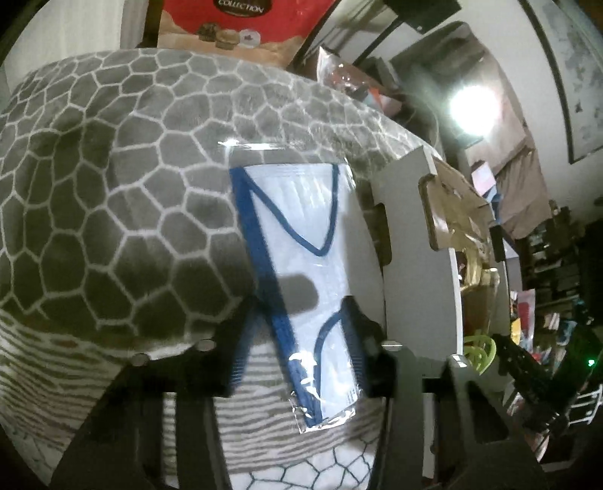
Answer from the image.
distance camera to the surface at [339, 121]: 20 cm.
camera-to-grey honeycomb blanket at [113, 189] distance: 10 cm.
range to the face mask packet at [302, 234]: 15 cm.
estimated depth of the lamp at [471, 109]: 41 cm.
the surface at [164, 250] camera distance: 11 cm.
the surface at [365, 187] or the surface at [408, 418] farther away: The surface at [365, 187].
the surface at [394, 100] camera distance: 60 cm.
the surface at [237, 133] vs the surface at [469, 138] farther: The surface at [469, 138].
